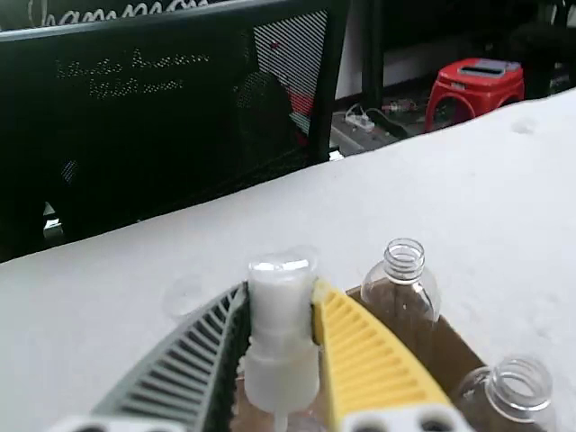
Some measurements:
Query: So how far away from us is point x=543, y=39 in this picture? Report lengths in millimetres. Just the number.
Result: 1438
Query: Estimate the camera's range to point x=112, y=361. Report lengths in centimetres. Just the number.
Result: 30.0
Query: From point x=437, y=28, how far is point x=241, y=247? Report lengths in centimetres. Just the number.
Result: 208.3
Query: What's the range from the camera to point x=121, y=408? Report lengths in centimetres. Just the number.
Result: 7.9
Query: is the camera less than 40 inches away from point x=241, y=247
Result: yes
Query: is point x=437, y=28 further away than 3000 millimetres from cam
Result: no
